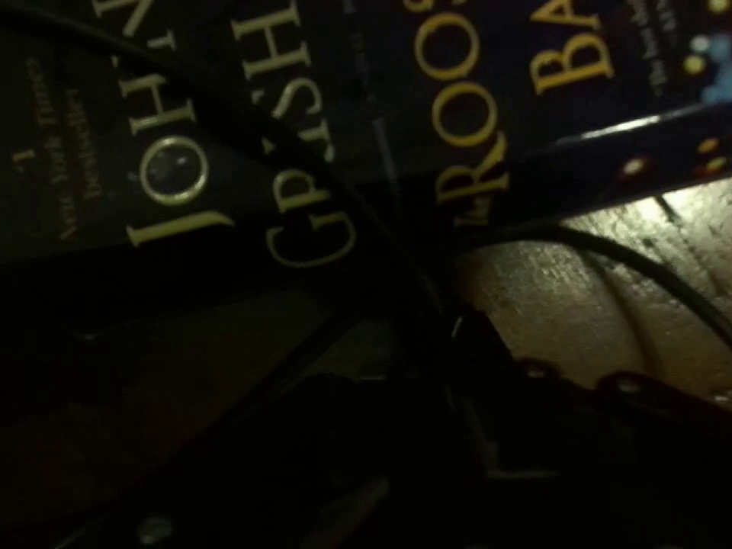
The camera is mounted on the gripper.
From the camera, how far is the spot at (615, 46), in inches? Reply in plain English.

4.7 in from the camera.

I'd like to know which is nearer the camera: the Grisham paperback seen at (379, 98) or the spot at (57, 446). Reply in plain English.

It's the Grisham paperback seen at (379, 98).

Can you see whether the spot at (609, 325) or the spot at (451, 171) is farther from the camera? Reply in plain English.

The farther one is the spot at (609, 325).

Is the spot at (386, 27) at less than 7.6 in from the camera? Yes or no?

yes

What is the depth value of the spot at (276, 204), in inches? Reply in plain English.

Close to 4.6 in.

